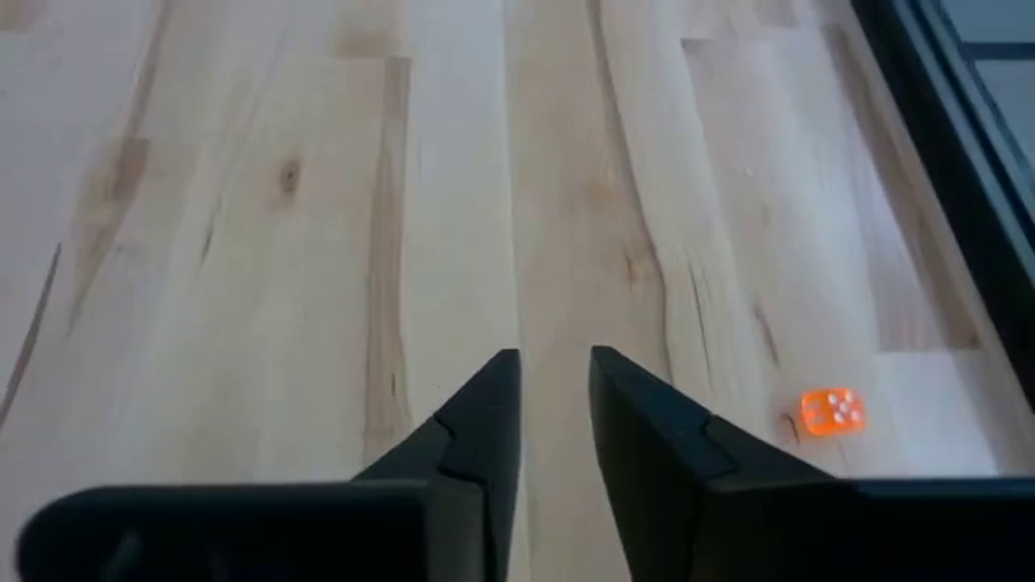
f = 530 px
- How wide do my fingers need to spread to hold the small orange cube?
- 0.015 meters
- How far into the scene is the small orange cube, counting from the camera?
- 0.185 meters
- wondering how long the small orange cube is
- 0.023 meters
